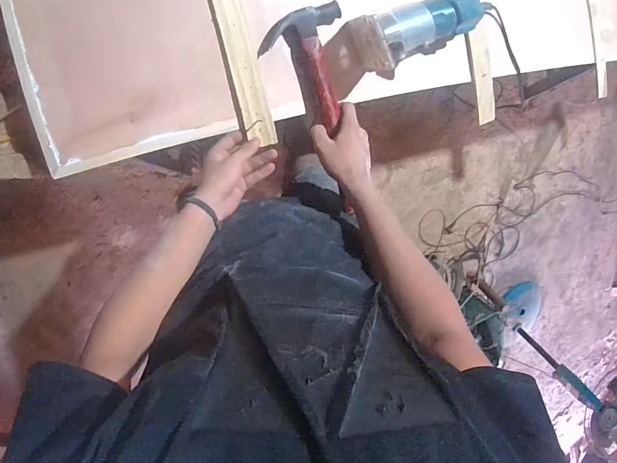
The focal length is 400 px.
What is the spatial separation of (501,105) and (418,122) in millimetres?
461

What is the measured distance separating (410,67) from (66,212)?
4.149 feet

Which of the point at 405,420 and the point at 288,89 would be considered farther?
the point at 288,89

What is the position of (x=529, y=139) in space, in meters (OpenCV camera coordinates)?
(1.047, -0.384, 1.597)

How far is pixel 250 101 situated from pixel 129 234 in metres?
1.061

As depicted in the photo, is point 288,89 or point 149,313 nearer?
point 149,313

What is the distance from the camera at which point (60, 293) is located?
1.366 m

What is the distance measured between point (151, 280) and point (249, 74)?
1.066 ft

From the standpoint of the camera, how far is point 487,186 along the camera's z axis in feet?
5.394

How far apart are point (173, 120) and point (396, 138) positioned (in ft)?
3.194

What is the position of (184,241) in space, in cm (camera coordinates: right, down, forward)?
(-15.8, 1.4, 49.1)

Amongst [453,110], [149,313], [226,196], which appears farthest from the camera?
[453,110]

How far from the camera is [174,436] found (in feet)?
0.706

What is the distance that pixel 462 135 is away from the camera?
1572mm

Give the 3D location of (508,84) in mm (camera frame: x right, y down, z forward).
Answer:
(887, -582, 1454)

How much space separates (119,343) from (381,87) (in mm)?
533

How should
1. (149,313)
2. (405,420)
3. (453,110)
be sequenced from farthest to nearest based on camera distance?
(453,110) > (149,313) > (405,420)

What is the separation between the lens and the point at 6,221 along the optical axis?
1.208m

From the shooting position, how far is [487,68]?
24.95 inches

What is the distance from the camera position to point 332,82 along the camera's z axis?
585mm

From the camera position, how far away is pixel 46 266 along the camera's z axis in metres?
1.314

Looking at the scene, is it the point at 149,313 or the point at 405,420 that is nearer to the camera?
the point at 405,420

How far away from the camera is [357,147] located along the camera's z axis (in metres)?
0.561
